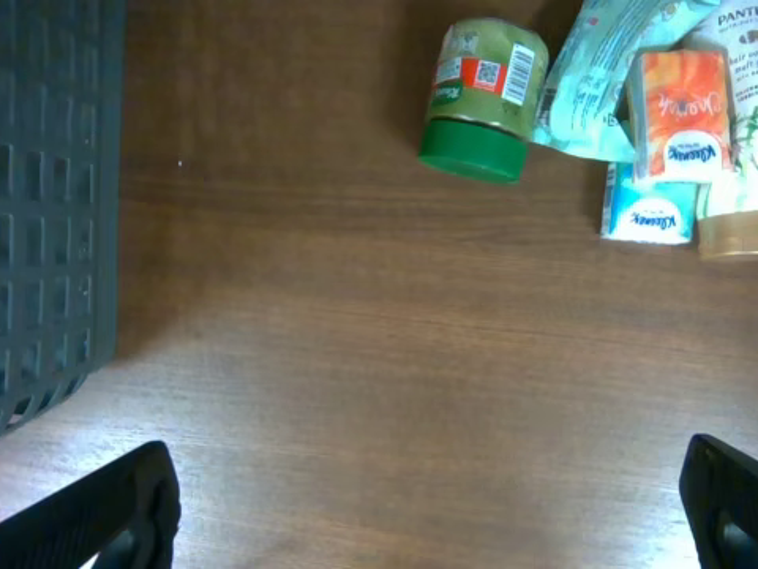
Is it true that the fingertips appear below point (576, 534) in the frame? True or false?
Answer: False
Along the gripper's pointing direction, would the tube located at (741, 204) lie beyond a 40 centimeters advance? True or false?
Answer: False
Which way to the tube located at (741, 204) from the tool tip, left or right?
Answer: right
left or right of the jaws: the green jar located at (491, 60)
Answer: right
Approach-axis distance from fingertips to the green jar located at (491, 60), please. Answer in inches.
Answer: 9.9
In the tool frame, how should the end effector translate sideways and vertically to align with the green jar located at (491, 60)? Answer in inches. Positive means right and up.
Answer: (1.3, 2.3)
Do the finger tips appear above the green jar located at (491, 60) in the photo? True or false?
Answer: False
